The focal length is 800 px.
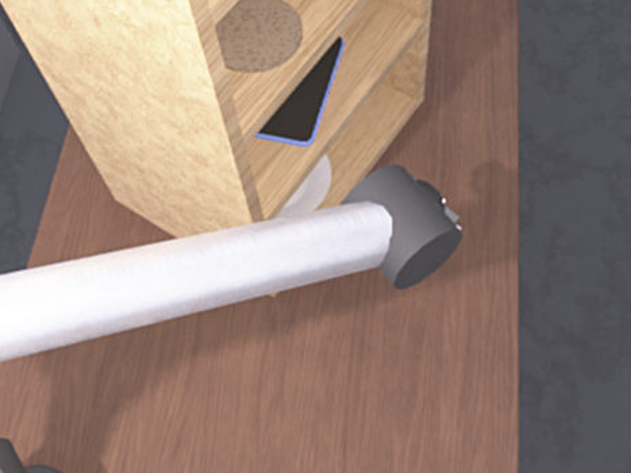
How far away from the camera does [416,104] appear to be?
3.610ft

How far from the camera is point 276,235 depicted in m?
0.57

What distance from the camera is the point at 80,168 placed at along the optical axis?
1.10 m

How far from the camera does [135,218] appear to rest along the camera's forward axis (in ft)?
3.47

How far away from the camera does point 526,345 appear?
1.69 meters

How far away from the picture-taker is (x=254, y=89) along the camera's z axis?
0.73m

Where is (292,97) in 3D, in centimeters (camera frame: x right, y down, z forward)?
(-2.6, -15.7, 90.6)

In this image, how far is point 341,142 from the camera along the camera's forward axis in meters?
1.07

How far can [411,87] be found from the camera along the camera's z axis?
3.529 feet

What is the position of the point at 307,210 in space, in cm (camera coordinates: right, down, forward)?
(-1.0, -3.3, 100.4)

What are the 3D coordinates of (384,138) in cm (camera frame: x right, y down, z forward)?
(9.3, -13.1, 106.8)

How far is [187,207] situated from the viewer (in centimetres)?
90.9

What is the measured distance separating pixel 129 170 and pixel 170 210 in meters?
0.07
